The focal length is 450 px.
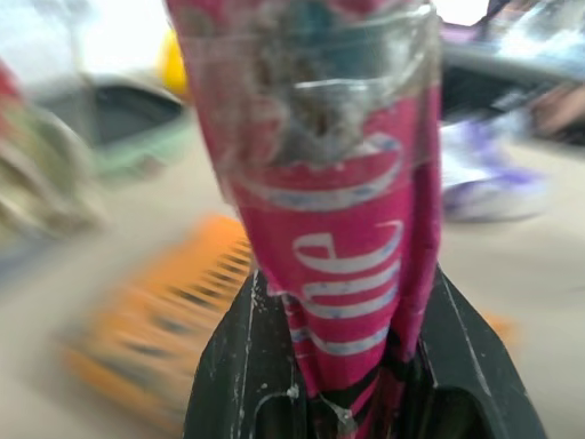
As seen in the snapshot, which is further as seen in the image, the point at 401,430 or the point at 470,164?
the point at 470,164

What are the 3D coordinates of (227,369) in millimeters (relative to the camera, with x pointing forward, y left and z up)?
(59, 8, -20)

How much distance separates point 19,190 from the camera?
0.306 m

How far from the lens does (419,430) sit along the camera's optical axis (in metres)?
0.060

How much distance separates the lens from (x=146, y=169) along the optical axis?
0.459 m

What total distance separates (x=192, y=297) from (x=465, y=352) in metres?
0.249

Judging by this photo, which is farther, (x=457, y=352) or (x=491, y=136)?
(x=491, y=136)

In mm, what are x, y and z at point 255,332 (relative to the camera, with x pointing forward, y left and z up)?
(64, 5, -16)

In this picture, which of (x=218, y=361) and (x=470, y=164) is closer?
(x=218, y=361)

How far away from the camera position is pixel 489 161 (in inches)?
17.69

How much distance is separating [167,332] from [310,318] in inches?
8.99

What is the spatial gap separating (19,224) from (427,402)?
0.329 m

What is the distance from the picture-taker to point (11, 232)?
1.012ft

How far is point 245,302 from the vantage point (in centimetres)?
6.9

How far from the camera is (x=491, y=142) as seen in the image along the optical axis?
471 millimetres

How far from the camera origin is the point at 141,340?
26.0 centimetres

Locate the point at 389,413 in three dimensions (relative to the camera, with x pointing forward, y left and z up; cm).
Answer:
(6.5, -1.4, -2.8)

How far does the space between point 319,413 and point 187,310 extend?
0.756ft

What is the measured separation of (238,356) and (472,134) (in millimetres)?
488

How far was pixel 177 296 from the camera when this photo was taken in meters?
0.292
